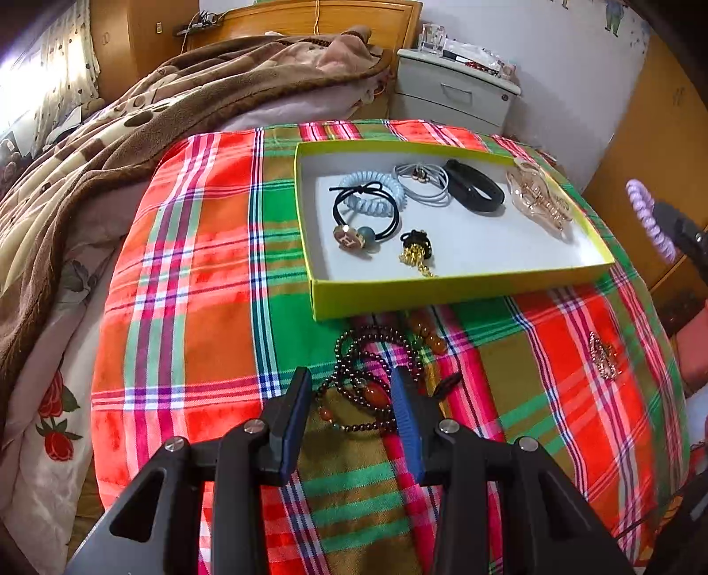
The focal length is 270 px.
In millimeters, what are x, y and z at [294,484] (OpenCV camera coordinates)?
(-25, 82, 102)

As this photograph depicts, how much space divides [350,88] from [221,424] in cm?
72.0

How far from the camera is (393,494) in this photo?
10.3cm

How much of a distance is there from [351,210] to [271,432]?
0.535 ft

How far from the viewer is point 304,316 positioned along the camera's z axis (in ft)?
0.484

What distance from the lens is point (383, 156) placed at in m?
0.216

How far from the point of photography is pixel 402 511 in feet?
0.323

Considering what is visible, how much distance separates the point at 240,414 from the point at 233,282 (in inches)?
3.10

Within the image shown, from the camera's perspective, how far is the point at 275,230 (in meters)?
0.180

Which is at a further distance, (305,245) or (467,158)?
(467,158)

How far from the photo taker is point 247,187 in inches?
8.00

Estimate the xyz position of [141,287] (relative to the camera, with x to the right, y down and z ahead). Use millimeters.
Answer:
(-142, -11, 145)

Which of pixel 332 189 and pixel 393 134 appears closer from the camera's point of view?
pixel 332 189

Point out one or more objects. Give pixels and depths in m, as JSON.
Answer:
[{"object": "tray", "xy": [442, 293], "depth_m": 0.141}]

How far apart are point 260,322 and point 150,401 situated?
79 mm

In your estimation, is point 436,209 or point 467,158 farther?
point 467,158

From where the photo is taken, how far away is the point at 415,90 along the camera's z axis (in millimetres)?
662

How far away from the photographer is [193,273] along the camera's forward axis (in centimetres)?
15.5
